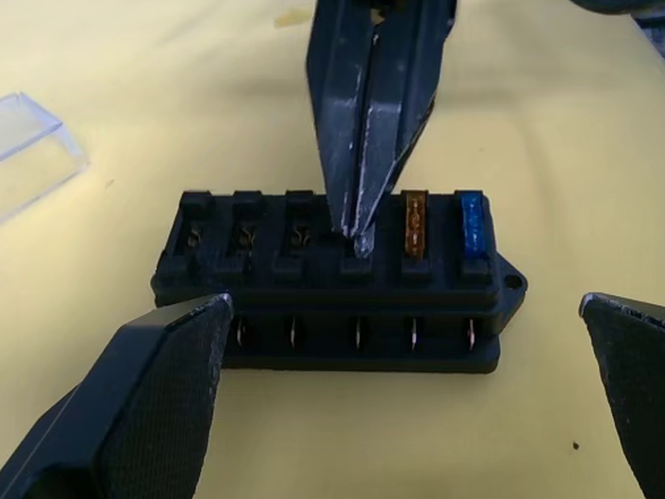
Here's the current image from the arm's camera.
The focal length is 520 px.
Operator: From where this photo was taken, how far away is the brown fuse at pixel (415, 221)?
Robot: Looking through the camera, the brown fuse at pixel (415, 221) is about 5.2 in away.
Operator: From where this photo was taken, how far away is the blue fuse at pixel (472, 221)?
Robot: Looking through the camera, the blue fuse at pixel (472, 221) is about 5.2 in away.
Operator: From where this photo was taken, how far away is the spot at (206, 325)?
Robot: Looking through the camera, the spot at (206, 325) is about 3.5 in away.
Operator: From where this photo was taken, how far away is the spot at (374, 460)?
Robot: Looking through the camera, the spot at (374, 460) is about 5.0 in away.
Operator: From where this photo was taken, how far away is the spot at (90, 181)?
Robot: Looking through the camera, the spot at (90, 181) is about 8.1 in away.
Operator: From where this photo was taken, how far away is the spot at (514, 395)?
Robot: Looking through the camera, the spot at (514, 395) is about 5.2 in away.
